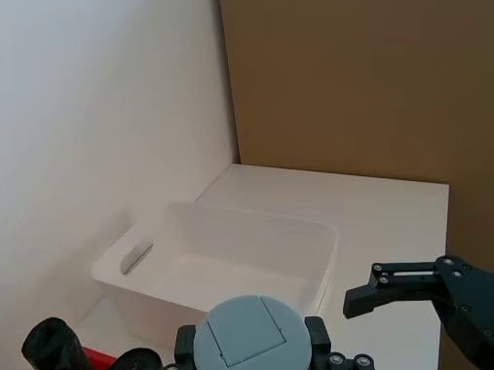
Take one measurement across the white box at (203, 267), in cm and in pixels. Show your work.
True size ≈ 32.0 cm
Endpoints: (103, 290), (337, 238)
Size in pixels = √((337 − 103)² + (290 − 238)²) = 240 px
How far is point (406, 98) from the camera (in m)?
0.709
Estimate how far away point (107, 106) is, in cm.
58.5
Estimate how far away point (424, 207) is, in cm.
71.1
